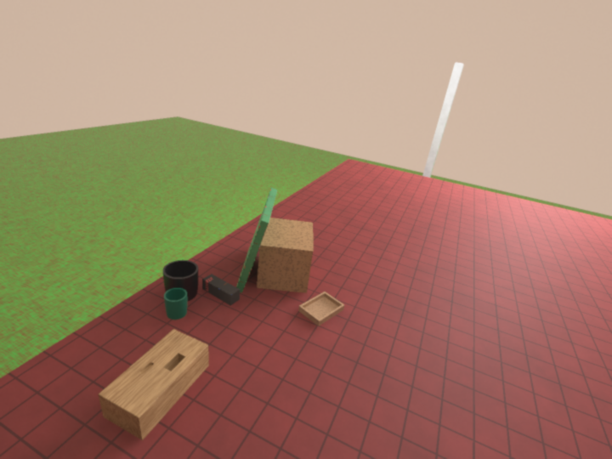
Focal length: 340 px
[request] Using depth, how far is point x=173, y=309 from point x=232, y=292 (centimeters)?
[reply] 10 centimeters
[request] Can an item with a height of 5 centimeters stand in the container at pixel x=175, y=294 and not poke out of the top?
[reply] no
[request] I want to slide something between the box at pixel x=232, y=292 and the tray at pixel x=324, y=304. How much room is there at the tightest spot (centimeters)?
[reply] 11 centimeters
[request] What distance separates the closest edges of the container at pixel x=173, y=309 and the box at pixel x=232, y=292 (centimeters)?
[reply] 5 centimeters
